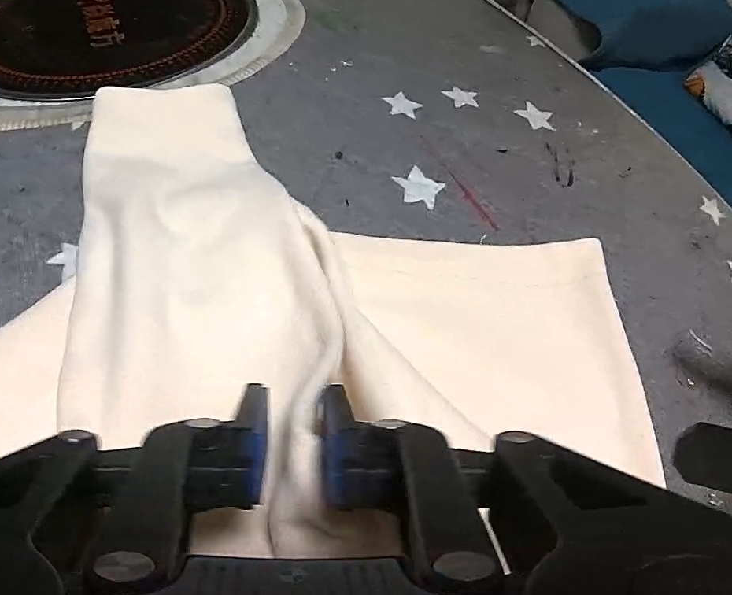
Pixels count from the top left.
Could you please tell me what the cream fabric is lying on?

A grey surface with white stars

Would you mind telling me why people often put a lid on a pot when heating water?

A lid keeps the heat in, so the water boils sooner.

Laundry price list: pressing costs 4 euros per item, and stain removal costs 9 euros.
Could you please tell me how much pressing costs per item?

4 euros per item

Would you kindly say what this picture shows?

A black gripper is reaching over a piece of cream fabric spread on a grey, star-patterned surface.

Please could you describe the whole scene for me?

A large piece of cream cloth, partly folded and creased, lies on a grey surface decorated with white stars. The dark jaws of a gripper are in the foreground, on either side of a fold. A round black panel with reddish markings is at the top left, and some blue material is visible at the top right.

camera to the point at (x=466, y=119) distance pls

The depth is 34.1 centimeters.

